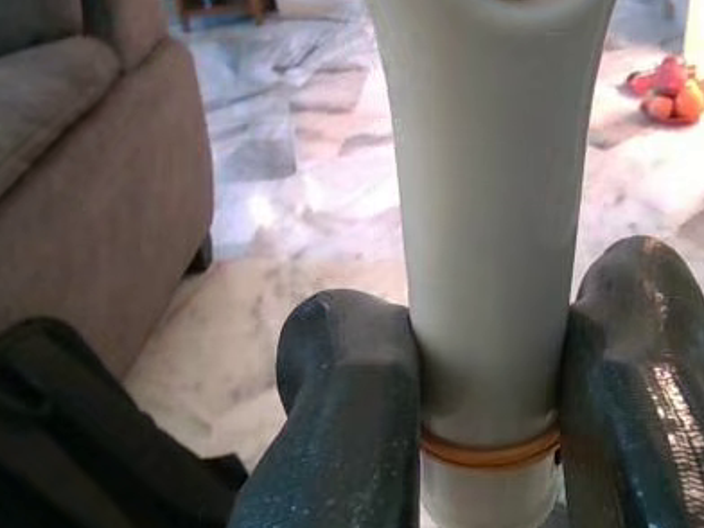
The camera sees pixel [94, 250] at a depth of 104.1 cm.
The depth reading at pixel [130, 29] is 120.1 cm.
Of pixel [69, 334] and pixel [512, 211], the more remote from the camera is pixel [69, 334].
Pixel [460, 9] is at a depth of 6.3 cm.
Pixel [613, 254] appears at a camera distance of 10.8 cm.
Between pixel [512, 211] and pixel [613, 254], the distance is 3.9 cm.
